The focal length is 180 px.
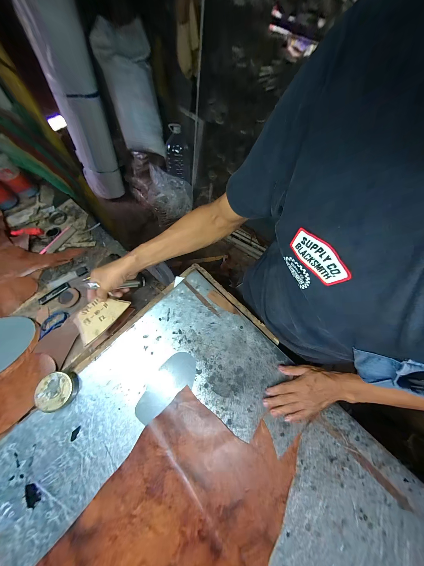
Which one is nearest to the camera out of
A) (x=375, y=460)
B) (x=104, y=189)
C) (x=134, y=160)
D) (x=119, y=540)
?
(x=119, y=540)

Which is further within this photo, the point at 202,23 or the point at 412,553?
the point at 202,23

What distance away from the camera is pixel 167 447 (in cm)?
37.7

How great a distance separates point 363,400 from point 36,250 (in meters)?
0.97

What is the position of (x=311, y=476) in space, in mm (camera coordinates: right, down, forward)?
(201, 391, 364)

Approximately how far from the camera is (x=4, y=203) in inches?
25.21

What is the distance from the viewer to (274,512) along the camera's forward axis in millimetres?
341

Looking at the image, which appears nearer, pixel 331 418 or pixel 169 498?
pixel 169 498

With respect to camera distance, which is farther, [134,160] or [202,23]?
[134,160]

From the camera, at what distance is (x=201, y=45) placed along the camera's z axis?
0.99 meters

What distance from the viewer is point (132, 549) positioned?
319 mm

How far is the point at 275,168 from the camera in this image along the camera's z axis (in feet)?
0.72

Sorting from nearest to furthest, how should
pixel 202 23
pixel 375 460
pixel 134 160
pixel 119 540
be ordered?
pixel 119 540, pixel 375 460, pixel 202 23, pixel 134 160

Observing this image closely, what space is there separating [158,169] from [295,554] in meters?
2.02

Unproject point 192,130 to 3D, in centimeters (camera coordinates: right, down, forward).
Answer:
(-14.4, -114.2, 134.7)

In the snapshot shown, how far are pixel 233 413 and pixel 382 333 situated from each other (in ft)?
1.10

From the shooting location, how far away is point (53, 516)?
333 millimetres

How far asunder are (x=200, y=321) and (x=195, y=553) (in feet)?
1.34

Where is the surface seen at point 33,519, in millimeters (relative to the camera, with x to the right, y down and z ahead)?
(-330, 436, 332)

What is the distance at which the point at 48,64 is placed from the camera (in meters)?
1.08

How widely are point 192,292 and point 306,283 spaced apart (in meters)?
0.30

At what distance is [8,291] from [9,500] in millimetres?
463

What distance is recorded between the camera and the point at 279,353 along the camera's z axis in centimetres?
44.5
